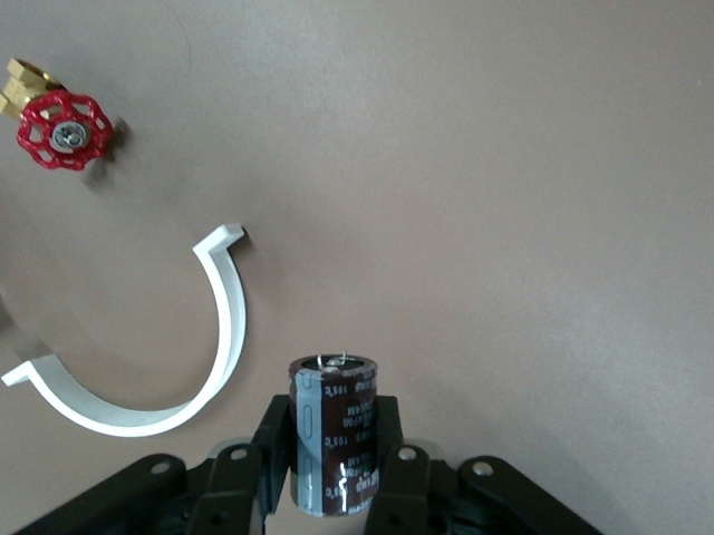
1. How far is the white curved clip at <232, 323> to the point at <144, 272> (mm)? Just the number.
82
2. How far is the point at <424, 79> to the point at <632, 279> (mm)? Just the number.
172
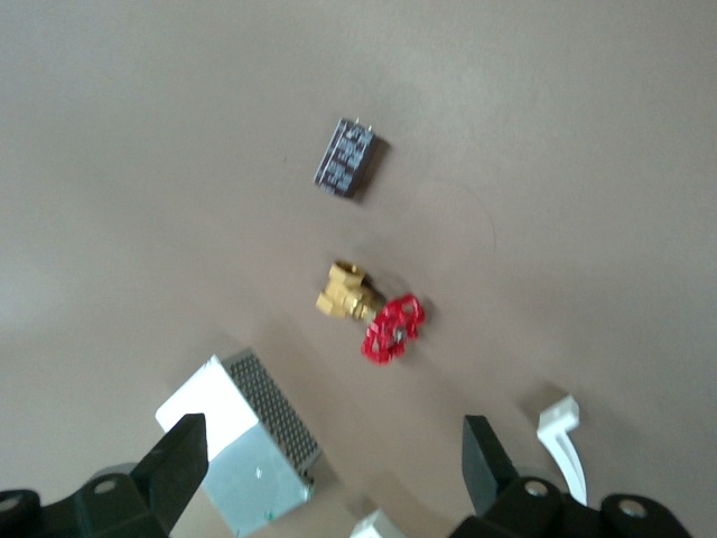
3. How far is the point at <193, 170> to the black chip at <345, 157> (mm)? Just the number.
156
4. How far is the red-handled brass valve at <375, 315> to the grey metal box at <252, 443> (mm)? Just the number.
148
